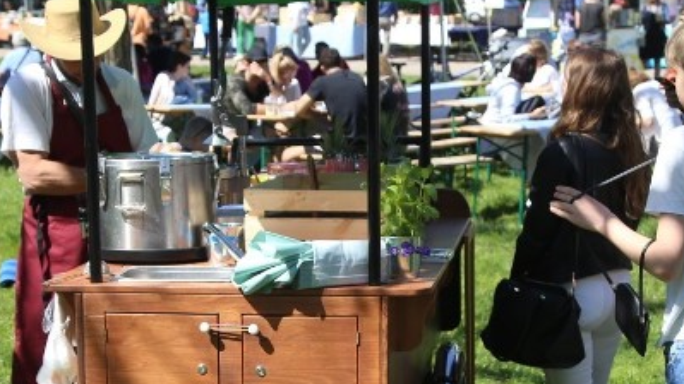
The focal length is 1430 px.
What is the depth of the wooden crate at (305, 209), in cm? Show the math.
Edge pixels: (243, 205), (367, 205)
Real size ≈ 37.5 cm
Apparent size = 367 − 243 = 124 px
Distance from the camera = focal length × real size ÷ apparent size = 1430 × 37.5 ÷ 124 = 432.5 cm
